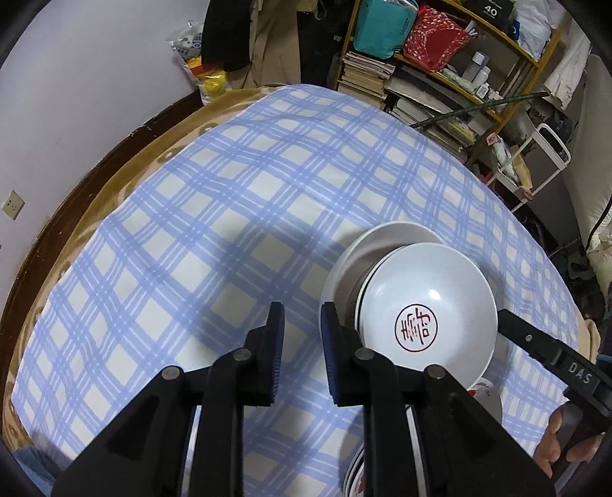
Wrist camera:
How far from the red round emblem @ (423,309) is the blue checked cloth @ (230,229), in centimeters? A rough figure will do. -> Roughly 18 centimeters.
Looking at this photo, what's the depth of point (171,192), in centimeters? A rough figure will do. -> About 23 centimeters.
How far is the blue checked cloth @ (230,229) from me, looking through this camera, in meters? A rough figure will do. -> It's 0.22 meters away.
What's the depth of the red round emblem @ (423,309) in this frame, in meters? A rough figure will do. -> 0.16 meters.
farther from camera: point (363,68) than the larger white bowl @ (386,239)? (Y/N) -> Y.
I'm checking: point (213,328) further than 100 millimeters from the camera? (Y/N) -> Y.
